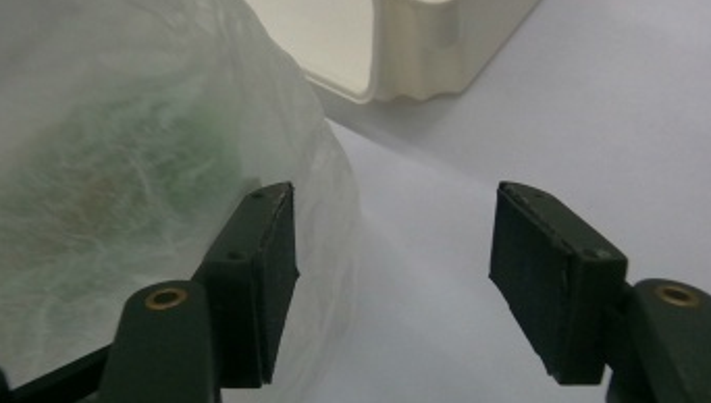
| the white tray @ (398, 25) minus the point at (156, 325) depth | 13.5 centimeters. |
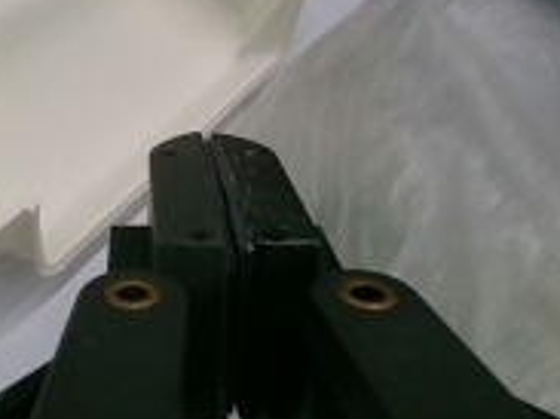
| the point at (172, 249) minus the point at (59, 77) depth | -29.6 centimeters. |
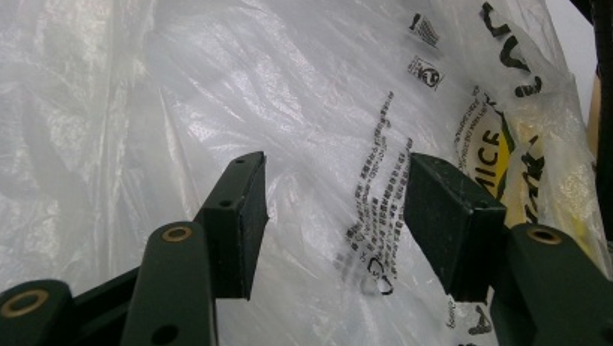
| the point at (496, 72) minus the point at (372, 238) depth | 4.9 centimeters. |
